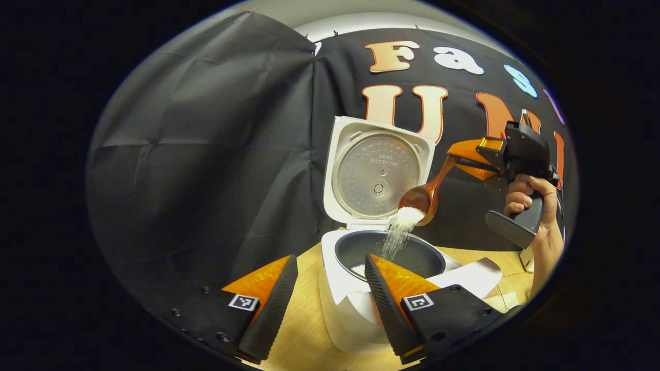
Give me the range from the camera to the white rice cooker at (343, 286). Report lengths in centimeters. Format: JSON Answer: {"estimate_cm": 16.0}
Say whether pixel (453, 247) is located less than 20 cm from the camera that shot this. Format: JSON Answer: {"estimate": false}
Quick one: depth of pixel (247, 114) (centimeters)? Format: JSON Answer: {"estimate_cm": 47.0}
How far is pixel (226, 122) from me, looking through this camera (centimeters)? Format: JSON Answer: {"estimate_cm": 41.0}
Find the difference in distance from the camera, pixel (203, 194) versus pixel (379, 147). Report lengths in centimeters. Format: JSON Answer: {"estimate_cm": 10.7}
i need the depth for pixel (246, 283)
Report lengths in centimeters. Format: JSON Answer: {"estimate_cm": 8.4}
